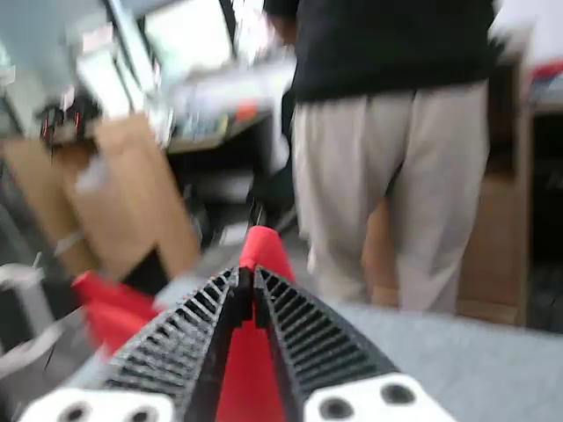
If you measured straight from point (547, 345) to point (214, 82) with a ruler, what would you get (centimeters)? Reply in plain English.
The distance separating point (547, 345) and point (214, 82) is roughly 195.1cm.
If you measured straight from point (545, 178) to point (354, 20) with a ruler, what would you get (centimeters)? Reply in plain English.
The distance separating point (545, 178) and point (354, 20) is roughly 71.9cm.
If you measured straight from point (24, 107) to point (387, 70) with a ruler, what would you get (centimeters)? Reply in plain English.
The distance separating point (24, 107) and point (387, 70) is roughly 266.1cm.
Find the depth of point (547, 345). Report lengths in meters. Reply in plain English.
The range from the camera to point (547, 345) is 0.453m.
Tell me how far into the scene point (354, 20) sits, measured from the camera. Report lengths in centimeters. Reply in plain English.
The camera is separated from point (354, 20) by 55.6cm.
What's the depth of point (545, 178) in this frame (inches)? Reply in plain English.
Point (545, 178) lies at roughly 38.5in from the camera.
